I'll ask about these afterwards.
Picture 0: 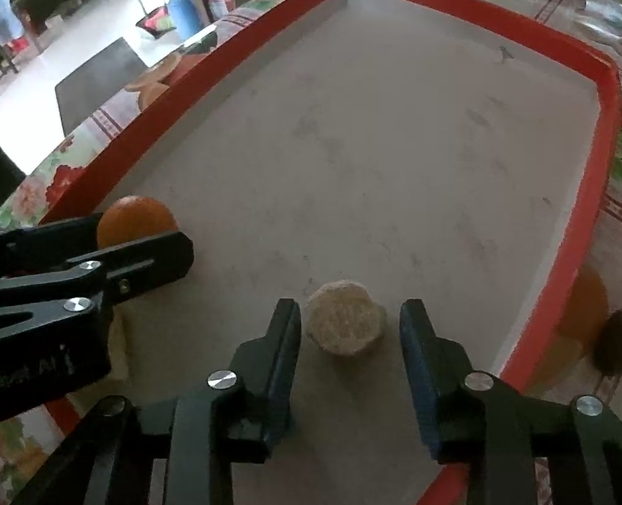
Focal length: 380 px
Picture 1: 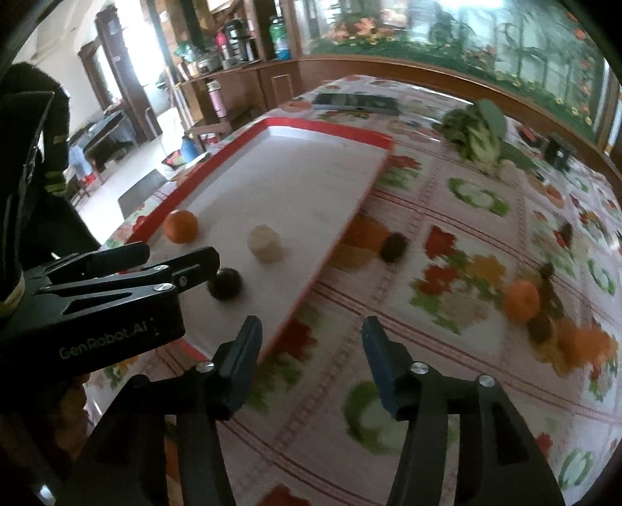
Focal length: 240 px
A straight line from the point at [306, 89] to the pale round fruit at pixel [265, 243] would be 142.1 cm long.
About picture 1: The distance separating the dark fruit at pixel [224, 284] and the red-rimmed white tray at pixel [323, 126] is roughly 24.4 cm.
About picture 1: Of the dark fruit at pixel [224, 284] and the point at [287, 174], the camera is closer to the dark fruit at pixel [224, 284].
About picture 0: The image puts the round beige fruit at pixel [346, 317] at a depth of 11.2 cm.
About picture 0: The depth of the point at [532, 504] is 4.3 cm.
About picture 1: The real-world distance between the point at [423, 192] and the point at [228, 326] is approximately 23.0 cm.
